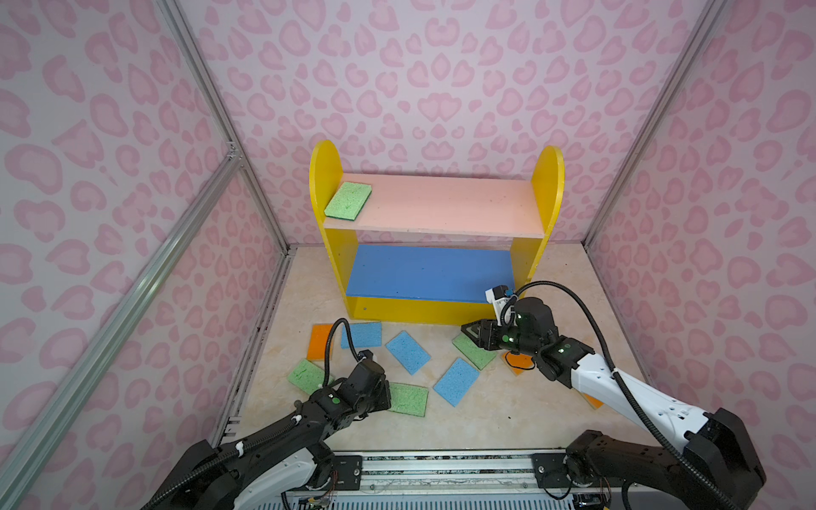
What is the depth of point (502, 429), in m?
0.81
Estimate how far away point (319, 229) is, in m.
0.72
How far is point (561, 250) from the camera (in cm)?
121.0
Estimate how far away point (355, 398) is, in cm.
65.0
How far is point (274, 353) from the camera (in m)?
0.95
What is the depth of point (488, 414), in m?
0.84
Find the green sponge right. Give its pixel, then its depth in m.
(479, 357), 0.916 m
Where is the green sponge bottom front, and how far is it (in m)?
(406, 398), 0.844 m
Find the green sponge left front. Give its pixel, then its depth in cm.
(349, 201), 72.7 cm
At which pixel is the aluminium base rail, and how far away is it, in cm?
(347, 469), 75.2 cm
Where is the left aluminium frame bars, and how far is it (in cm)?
(111, 330), 55.3 cm
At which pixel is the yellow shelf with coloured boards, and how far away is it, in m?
(386, 188), 1.034 m
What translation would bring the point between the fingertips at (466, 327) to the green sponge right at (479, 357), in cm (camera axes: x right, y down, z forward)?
5.4, 10.6, 11.5
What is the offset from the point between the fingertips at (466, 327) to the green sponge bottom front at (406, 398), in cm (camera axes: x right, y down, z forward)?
-15.5, 19.6, 4.2
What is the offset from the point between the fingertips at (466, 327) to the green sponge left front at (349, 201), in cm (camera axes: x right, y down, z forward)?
-28.0, -30.3, -7.4
